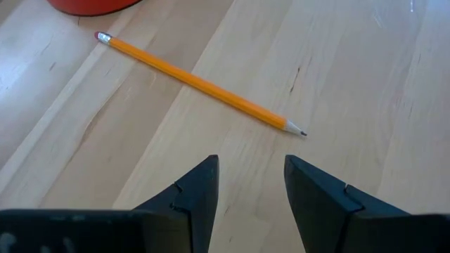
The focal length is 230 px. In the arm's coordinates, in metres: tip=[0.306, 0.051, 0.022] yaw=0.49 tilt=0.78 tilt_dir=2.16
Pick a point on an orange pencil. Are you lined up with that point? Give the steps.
Orange pencil: pixel (200, 83)
Where the gripper would land if lowered vertically: (248, 182)
Offset right in the image ~ -0.032 m
Offset up in the image ~ 0.069 m
Image right, in the arm's axes = (cos(yaw), sin(yaw)) = (cos(0.49), sin(0.49)) = (0.882, 0.471)
Image up, in the arm's axes = (-sin(yaw), cos(yaw)) = (-0.471, 0.882)
Move = offset right * image right + offset up * image up = -0.032 * (0.882, 0.471) + 0.069 * (-0.471, 0.882) = (-0.061, 0.046) m
Goal = tip + move = (0.306, 0.051) + (-0.061, 0.046) = (0.245, 0.097) m
Length of the move = sqrt((-0.061)**2 + 0.046**2) = 0.076 m
Lined up (within 0.02 m)? 0.076 >= 0.02, so no
